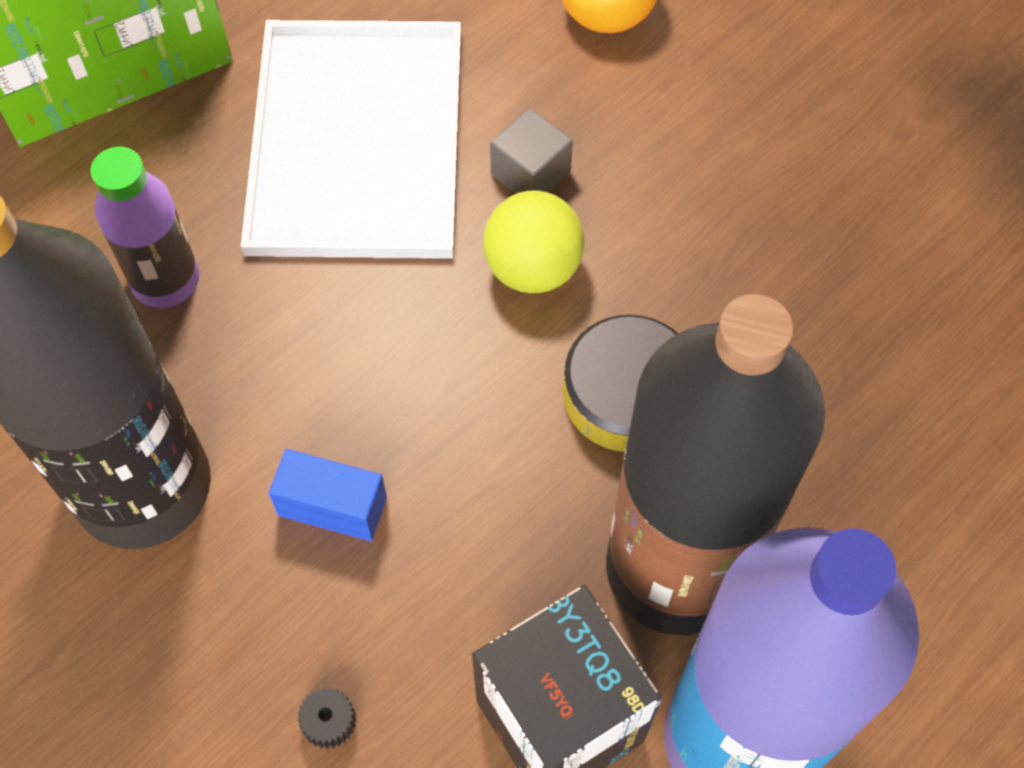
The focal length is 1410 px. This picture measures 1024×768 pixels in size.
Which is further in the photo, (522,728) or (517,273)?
(517,273)

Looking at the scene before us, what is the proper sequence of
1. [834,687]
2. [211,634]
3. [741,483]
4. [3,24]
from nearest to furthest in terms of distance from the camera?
[834,687], [741,483], [211,634], [3,24]

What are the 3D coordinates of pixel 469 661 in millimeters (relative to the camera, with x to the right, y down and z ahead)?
(-25, 165, 839)

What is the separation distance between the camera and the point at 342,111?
101.0 centimetres

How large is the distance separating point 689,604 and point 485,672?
13.2cm

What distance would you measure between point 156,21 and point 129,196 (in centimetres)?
18.3

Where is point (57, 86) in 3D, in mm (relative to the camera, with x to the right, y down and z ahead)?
(-312, -204, 968)

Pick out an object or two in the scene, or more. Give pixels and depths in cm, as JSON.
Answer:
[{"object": "box", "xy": [565, 688], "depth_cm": 72.2}, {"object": "block", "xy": [328, 494], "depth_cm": 84.3}]

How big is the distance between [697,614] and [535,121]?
0.358 metres

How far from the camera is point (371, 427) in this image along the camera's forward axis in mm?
906

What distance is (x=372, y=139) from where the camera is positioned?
39.36 inches

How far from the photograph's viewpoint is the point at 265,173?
38.86 inches

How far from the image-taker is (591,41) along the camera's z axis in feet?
3.417

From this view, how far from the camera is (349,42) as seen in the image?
1037 mm

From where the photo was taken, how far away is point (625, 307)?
944mm

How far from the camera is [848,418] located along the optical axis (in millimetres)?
908

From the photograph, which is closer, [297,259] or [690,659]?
[690,659]

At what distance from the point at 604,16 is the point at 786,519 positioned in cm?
38.2
